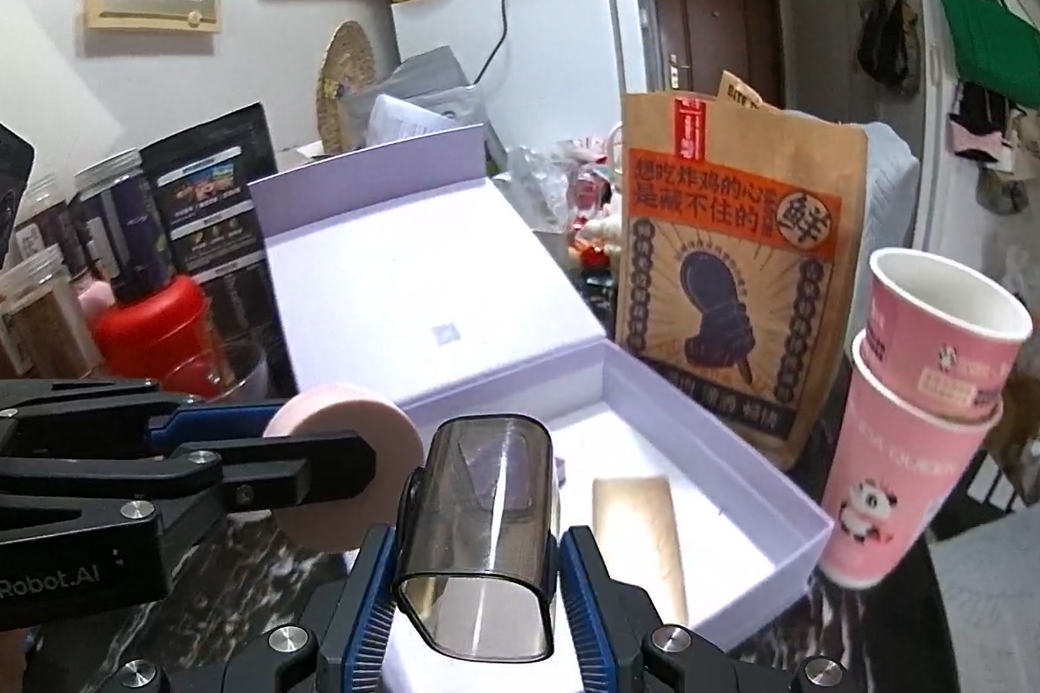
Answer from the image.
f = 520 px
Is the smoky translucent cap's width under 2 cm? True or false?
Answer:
false
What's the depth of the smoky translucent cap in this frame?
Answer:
approx. 9 cm
